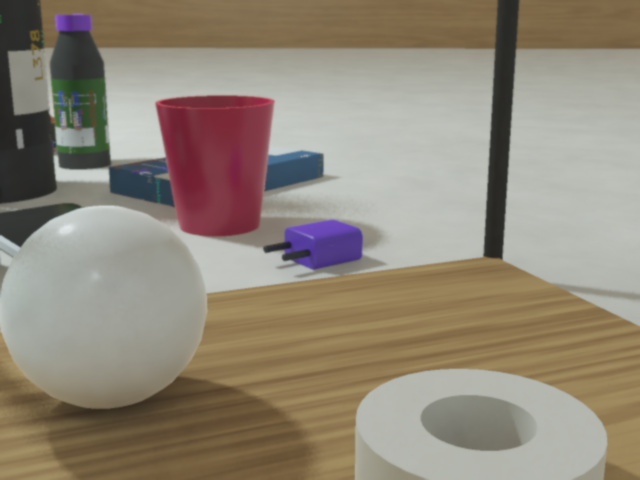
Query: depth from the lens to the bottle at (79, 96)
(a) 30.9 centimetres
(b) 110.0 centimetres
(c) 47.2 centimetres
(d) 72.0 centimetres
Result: (d)
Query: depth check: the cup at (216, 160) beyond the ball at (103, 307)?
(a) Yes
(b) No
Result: (a)
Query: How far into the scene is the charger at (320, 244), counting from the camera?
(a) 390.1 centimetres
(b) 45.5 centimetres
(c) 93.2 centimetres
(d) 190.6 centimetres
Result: (b)
